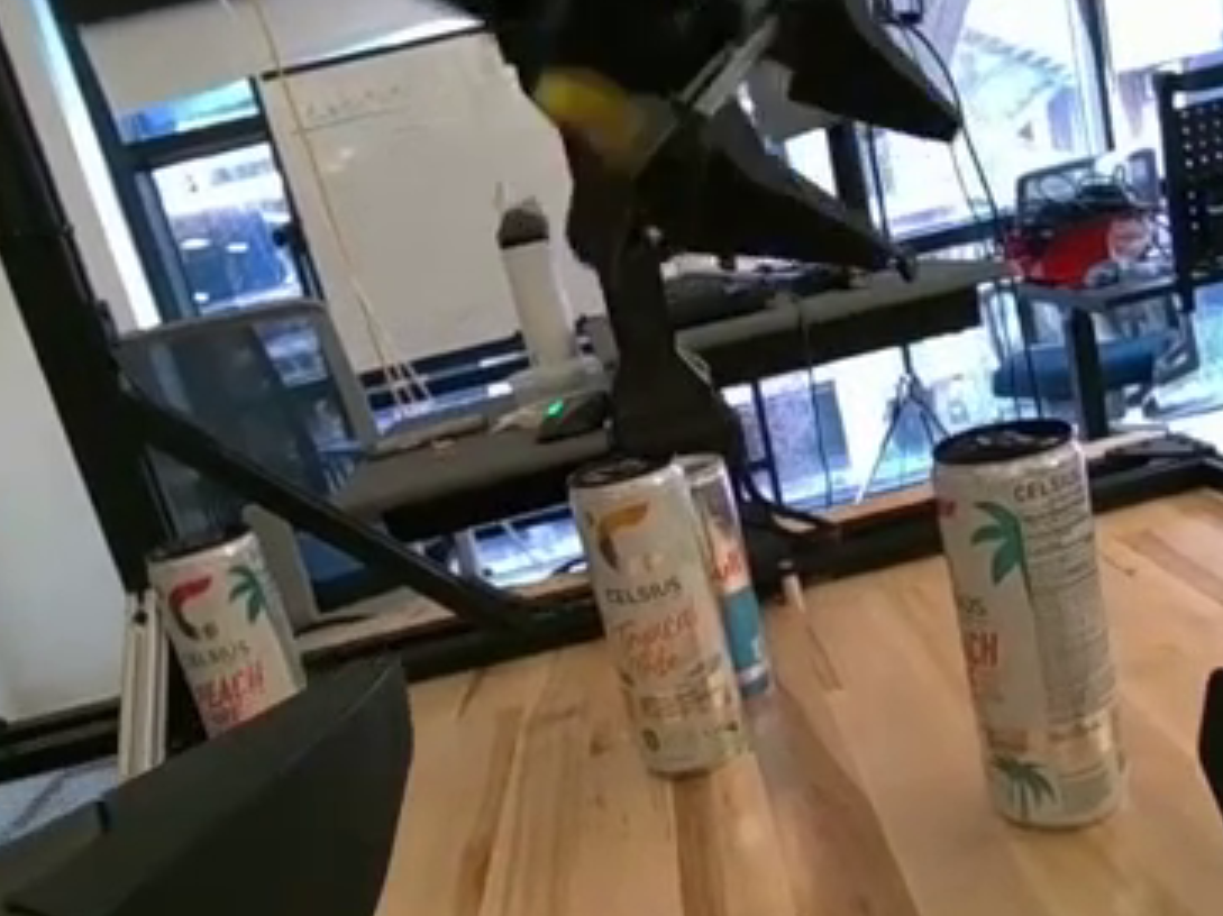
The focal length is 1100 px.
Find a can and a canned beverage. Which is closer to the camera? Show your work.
Can: at (227, 621), depth ≈ 58.0 cm
Canned beverage: at (1015, 503), depth ≈ 39.5 cm
Compare the depths: 39.5 < 58.0
Closer: canned beverage
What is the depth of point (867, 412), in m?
3.475
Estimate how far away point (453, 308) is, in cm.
345.3
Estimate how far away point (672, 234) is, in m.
0.368
